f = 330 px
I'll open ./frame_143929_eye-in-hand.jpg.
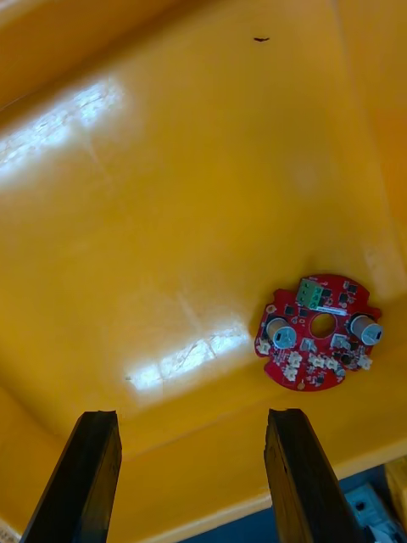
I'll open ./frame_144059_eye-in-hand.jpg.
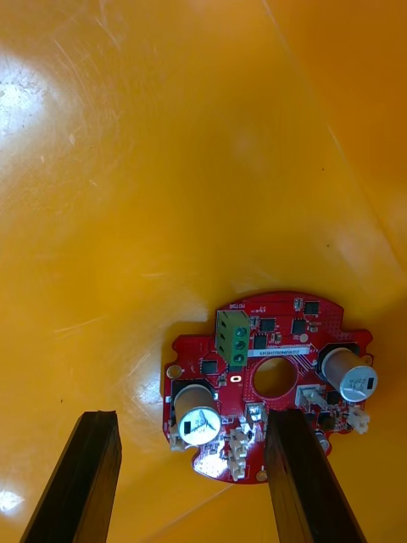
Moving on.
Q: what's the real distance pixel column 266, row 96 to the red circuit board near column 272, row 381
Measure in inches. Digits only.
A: 4.2
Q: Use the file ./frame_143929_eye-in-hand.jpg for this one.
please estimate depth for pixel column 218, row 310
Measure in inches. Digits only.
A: 9.1
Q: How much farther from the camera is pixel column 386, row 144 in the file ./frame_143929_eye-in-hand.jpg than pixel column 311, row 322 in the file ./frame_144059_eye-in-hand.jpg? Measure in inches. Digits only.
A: 2.1
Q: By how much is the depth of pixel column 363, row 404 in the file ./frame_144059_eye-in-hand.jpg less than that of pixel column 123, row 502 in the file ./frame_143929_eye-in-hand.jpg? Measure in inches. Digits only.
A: 4.4
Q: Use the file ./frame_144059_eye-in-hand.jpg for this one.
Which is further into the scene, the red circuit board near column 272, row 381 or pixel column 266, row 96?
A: red circuit board near column 272, row 381
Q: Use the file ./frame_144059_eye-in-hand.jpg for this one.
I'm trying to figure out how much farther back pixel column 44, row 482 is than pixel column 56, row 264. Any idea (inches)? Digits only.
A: 1.5
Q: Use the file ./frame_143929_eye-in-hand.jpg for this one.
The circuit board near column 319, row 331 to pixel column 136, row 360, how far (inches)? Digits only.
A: 5.2
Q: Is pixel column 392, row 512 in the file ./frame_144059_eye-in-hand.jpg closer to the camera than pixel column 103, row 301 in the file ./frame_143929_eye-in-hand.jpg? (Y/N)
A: Y
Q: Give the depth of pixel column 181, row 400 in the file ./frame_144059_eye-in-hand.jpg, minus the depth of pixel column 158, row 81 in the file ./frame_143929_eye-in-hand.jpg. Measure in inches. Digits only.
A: -2.0
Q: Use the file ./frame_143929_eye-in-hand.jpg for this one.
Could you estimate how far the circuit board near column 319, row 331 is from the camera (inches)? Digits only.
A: 9.3
